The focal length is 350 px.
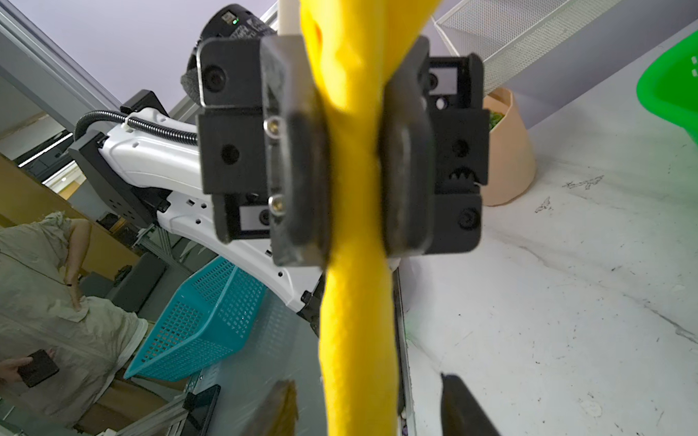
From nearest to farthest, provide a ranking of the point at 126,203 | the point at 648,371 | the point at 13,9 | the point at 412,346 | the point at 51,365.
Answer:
the point at 648,371 → the point at 126,203 → the point at 412,346 → the point at 13,9 → the point at 51,365

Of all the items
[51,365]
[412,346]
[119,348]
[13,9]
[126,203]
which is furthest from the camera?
[119,348]

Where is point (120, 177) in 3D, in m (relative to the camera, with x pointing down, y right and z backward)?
(-0.039, -0.230, -0.358)

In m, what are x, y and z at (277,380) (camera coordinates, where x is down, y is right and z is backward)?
(0.258, -0.121, -0.617)

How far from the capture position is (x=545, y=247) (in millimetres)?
424

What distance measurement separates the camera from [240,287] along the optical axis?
2.493ft

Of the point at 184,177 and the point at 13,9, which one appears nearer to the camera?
the point at 184,177

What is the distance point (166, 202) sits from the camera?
0.390 meters

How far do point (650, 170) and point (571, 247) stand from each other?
4.96 inches

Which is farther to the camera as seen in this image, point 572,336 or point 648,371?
point 572,336

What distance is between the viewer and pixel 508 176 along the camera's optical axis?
47.9cm

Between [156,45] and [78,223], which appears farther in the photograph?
[78,223]

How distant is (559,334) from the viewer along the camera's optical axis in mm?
353

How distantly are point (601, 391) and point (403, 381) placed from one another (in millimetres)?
212

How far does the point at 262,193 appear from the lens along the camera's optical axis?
0.128m

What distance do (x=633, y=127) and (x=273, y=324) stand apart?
690mm

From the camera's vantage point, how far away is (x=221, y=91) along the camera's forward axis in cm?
10.9

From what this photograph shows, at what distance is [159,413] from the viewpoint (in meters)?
0.785

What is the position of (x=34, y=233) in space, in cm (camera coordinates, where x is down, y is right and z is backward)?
(4.9, -117.0, -134.3)

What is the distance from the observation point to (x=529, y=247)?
44.0cm

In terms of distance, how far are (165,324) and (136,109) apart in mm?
706

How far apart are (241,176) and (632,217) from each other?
43.4 cm

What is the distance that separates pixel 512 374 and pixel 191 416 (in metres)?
0.619
